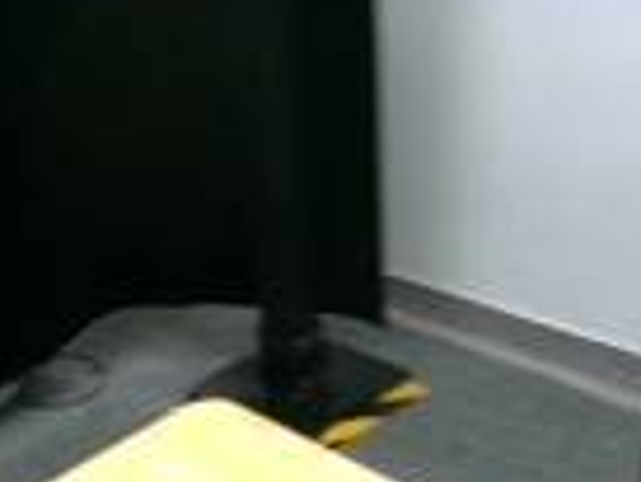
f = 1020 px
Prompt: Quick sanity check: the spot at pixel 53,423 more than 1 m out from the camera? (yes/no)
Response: Yes

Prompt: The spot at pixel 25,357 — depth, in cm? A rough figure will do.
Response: It's about 171 cm away.

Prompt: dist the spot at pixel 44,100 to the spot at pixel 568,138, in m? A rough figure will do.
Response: About 0.83 m.

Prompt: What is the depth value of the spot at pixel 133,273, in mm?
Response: Roughly 1808 mm.

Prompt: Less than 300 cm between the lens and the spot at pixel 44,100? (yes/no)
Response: Yes

